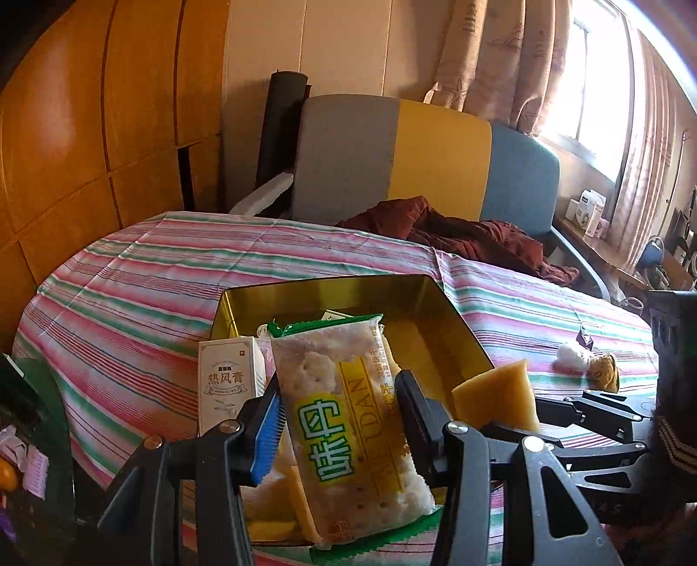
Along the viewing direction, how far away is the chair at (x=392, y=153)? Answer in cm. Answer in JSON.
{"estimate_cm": 87.0}

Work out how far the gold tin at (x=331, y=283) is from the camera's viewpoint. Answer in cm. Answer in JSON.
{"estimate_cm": 33.7}

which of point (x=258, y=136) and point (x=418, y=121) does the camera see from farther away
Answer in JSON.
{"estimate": "point (x=258, y=136)"}

